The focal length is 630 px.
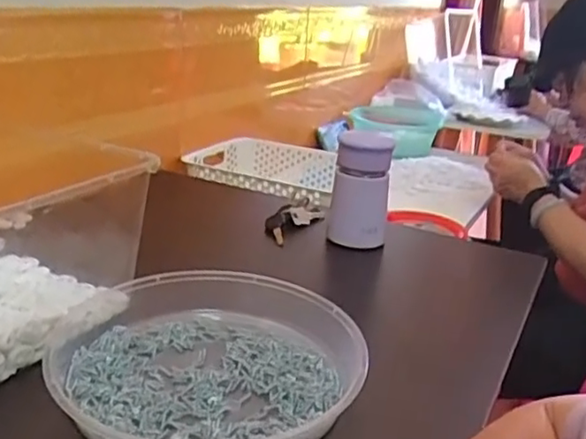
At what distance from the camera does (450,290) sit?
0.812 metres

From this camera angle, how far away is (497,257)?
2.550 ft

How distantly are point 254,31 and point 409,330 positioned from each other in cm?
73.1

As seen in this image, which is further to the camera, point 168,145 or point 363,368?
point 168,145

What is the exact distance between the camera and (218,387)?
0.474 meters

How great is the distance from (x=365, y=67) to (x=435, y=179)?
54.7 centimetres

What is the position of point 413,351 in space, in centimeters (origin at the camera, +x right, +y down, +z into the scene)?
(17.3, 18.9, 89.8)

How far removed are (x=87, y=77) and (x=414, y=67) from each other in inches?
60.68

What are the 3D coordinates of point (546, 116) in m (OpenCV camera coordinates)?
(0.729, -0.297, 1.792)

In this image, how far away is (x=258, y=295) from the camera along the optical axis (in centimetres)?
58.2

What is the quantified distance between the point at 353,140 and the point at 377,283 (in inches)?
7.76

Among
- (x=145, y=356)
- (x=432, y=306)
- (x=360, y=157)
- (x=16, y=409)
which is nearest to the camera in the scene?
(x=16, y=409)

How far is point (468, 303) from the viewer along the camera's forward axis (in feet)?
2.709

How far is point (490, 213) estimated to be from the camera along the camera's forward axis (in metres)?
1.339

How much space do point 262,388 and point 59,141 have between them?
1.683 feet

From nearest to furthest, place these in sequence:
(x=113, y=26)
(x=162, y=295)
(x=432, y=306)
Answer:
(x=162, y=295) → (x=432, y=306) → (x=113, y=26)

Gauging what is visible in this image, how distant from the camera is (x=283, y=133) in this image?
5.999 ft

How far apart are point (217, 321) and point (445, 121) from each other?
4.450 feet

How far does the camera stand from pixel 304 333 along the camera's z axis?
1.844ft

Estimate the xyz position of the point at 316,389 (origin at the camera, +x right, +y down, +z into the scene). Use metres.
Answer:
(0.018, 0.128, 0.473)

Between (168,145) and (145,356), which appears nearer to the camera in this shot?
(145,356)

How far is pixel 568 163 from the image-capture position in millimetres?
1910

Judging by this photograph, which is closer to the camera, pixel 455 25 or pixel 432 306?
pixel 432 306
